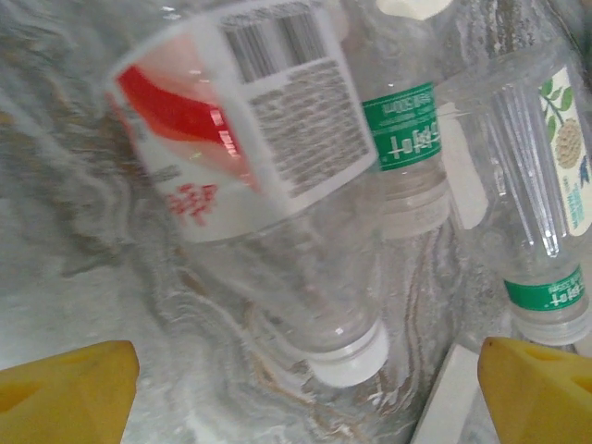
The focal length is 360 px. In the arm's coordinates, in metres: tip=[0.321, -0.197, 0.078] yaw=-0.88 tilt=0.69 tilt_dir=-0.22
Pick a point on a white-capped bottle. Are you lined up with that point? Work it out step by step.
White-capped bottle: pixel (240, 139)
Spot straight below the gripper: (221, 304)
Offset right in the picture: about -0.016 m (measured in the arm's xy plane; from this camera angle, the point appears right of the landing spot)
Offset up in the picture: about 0.055 m
Picture right, in the arm's axes = (cos(yaw), sin(yaw)) = (cos(-0.88), sin(-0.88)) = (0.637, -0.771)
Picture up, in the arm's axes = (-sin(yaw), cos(yaw)) = (0.771, 0.637)
Move = offset right * picture right + offset up * picture up = -0.016 * (0.637, -0.771) + 0.055 * (0.771, 0.637) = (0.032, 0.047) m
Target = tip + move = (0.321, -0.197) + (0.032, 0.047) = (0.353, -0.150) m
Length of the move = sqrt(0.032^2 + 0.047^2) = 0.057 m
Lined up (within 0.02 m)? 0.057 >= 0.02, so no
